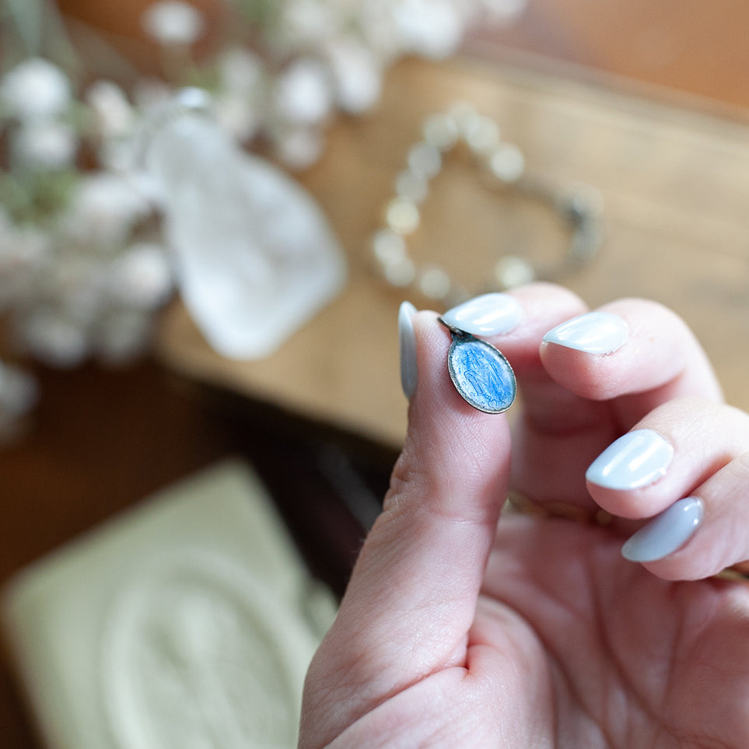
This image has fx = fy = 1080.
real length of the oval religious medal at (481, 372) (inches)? 0.8 inches
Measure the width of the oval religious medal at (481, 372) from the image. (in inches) 0.4 inches
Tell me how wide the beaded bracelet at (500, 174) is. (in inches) 2.5 inches
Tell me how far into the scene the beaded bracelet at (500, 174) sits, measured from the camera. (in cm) 32.2 centimetres
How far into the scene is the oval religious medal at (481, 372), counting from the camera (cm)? 20.1 centimetres
